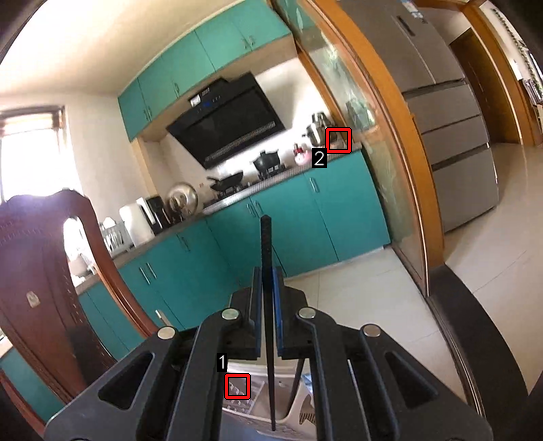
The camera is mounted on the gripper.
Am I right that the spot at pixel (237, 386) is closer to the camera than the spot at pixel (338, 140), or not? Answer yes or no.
yes
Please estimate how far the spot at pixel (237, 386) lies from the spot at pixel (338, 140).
approx. 5.7 ft
